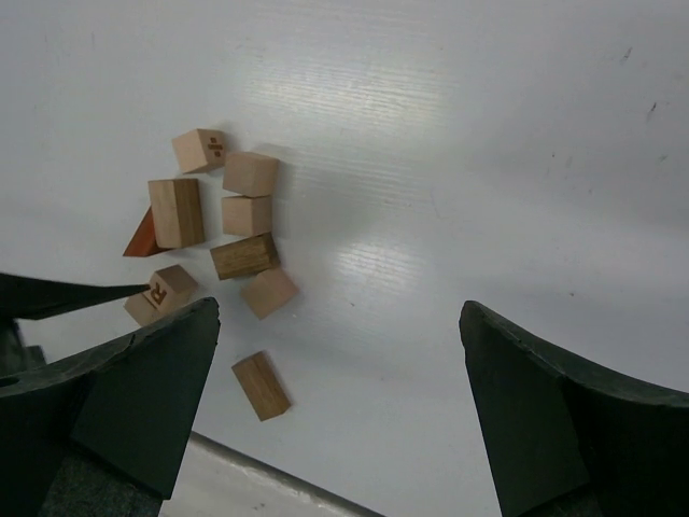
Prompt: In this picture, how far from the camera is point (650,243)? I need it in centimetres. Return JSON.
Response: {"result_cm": 26.7}

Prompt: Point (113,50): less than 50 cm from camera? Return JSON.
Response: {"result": true}

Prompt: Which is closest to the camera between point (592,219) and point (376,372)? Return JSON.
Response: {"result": "point (592,219)"}

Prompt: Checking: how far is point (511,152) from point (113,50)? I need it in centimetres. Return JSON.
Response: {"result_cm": 36.4}

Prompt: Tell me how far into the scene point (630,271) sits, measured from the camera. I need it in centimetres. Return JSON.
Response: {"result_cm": 27.4}

